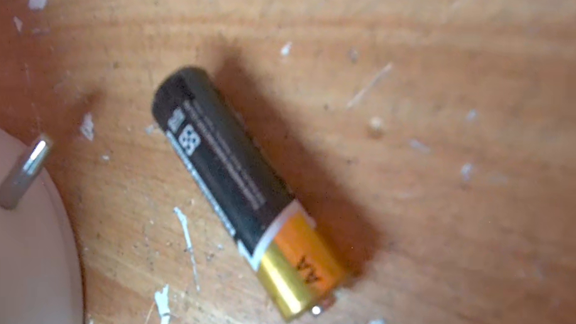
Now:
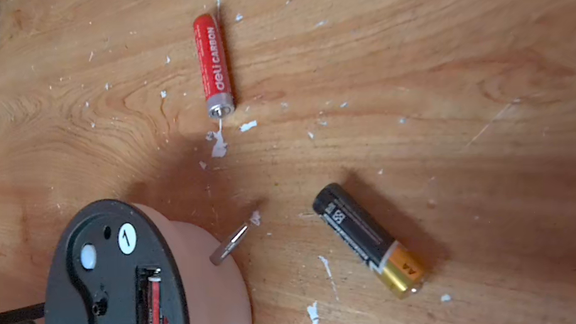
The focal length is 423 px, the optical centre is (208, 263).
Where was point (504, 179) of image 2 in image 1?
[547, 81]
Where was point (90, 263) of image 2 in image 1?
out of view
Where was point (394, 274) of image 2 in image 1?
[282, 274]
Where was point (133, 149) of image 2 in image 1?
out of view
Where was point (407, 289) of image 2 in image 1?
[303, 309]
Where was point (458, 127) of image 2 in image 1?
out of view
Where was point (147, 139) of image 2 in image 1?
out of view
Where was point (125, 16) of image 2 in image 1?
out of view
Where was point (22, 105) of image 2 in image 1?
out of view
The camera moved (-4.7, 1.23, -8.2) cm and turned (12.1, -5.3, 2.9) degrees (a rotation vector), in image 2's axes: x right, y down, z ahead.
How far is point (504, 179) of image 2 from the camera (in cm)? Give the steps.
Match in image 1: (547, 81)
Lens distortion: small, but non-square pixels can throw off triangulation
Depth ≈ 13.8 cm
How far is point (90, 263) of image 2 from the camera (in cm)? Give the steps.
Match in image 1: out of view, so can't triangulate
Depth ≈ 21.6 cm
